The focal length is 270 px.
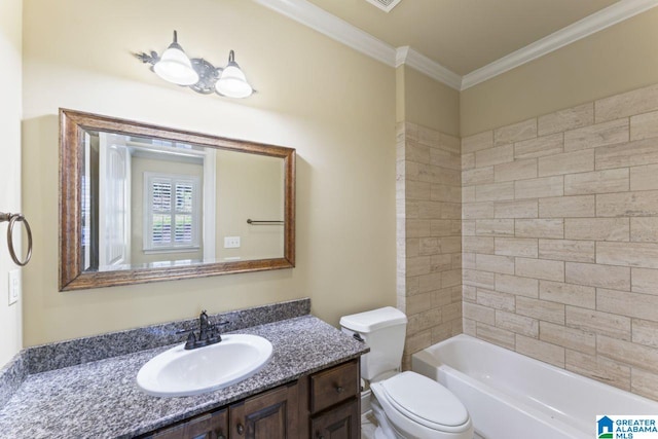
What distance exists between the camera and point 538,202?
2.15 meters

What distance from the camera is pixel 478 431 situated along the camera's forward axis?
1734 millimetres

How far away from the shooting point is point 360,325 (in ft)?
5.65

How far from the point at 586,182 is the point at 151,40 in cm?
279

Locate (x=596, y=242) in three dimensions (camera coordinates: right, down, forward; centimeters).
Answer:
(183, 15, 186)

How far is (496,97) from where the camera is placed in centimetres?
241

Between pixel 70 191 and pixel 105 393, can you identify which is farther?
pixel 70 191

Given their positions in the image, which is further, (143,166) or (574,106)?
(574,106)

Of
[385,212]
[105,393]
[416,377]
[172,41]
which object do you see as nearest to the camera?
[105,393]

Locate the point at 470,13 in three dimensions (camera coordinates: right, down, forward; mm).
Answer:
(933, -1357, 1798)

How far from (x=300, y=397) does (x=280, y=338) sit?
0.33 metres

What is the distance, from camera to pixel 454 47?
2.15 meters

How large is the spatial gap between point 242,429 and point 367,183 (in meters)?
1.61

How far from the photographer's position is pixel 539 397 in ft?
6.71

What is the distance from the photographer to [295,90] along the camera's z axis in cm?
174

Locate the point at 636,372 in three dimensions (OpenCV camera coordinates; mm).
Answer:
(1918, 954, 1696)

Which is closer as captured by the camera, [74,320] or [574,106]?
[74,320]

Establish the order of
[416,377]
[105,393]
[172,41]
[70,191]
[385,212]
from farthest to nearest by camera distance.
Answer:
[385,212]
[416,377]
[172,41]
[70,191]
[105,393]

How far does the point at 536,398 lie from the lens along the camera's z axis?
2059 mm

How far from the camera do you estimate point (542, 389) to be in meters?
2.04

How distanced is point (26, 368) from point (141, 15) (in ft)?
5.15

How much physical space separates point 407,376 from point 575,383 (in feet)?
4.03

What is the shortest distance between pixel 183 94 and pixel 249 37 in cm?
54
